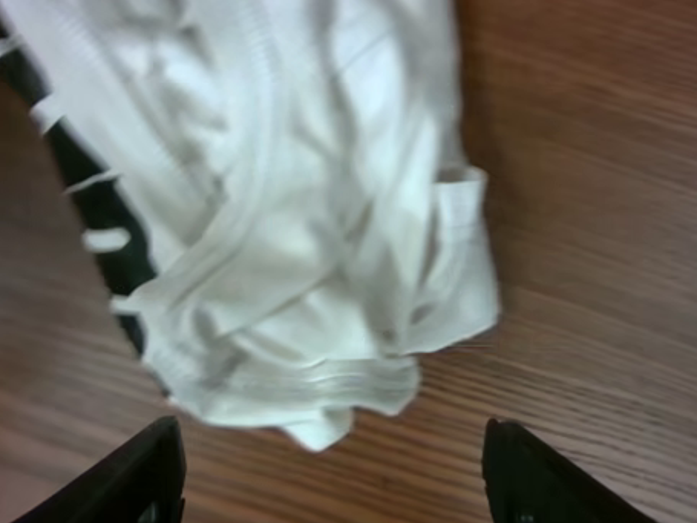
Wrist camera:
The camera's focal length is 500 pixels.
- Out of the spot at pixel (357, 151) and the spot at pixel (2, 197), which is closer in?
= spot at pixel (357, 151)
- Is it the spot at pixel (670, 163) or the spot at pixel (112, 385) that's farther from the camera?
= spot at pixel (112, 385)
- Would you say the spot at pixel (293, 344) sits under 3 inches away from the camera?
= nope
- What distance separates the spot at pixel (323, 483) from the camera? Answer in inches. Just the number.
= 10
- How far is the spot at pixel (39, 491) from me, looking through this camera? Answer in inches. Just the number.
= 11
